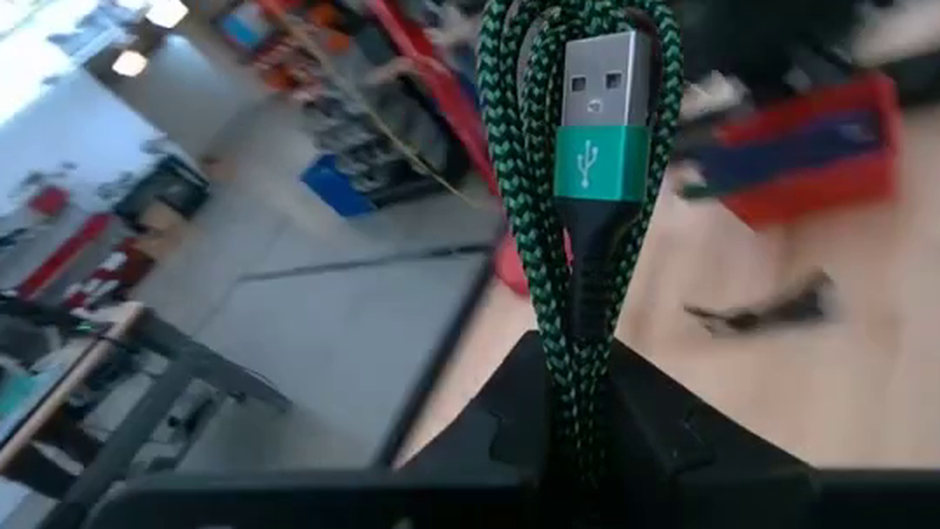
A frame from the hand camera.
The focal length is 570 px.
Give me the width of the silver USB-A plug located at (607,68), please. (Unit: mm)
12 millimeters

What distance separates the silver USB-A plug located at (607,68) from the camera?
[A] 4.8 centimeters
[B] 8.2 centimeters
[B]

